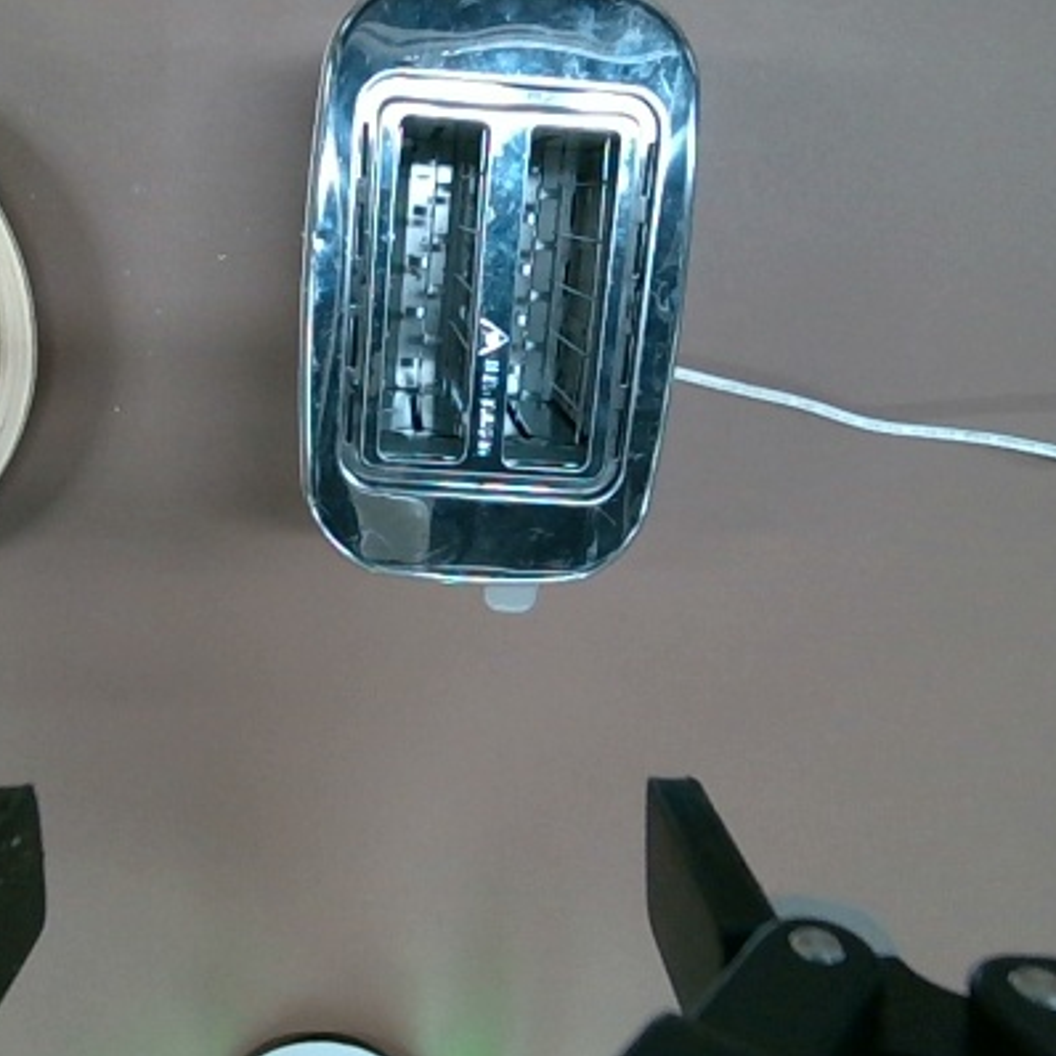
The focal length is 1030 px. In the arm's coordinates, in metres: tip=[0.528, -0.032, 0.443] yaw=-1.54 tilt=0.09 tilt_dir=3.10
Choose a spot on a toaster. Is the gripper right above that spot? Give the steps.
Toaster: pixel (502, 144)
Going straight down, the gripper lands at: (384, 430)
Gap right in the image ≈ 0.050 m
Gap up in the image ≈ 0.119 m
Image right, in the arm's axes = (cos(yaw), sin(yaw)) = (cos(-1.54), sin(-1.54)) = (0.031, -1.000)
Image up, in the arm's axes = (-sin(yaw), cos(yaw)) = (1.000, 0.031)
Move = gap right · image right + gap up · image up = 0.050 · (0.031, -1.000) + 0.119 · (1.000, 0.031) = (0.121, -0.046) m
Goal = tip + move = (0.528, -0.032) + (0.121, -0.046) = (0.649, -0.078) m
Distance to move = √(0.121² + (-0.046)²) = 0.129 m
Lined up (within 0.02 m)? 0.129 ≥ 0.02, so no
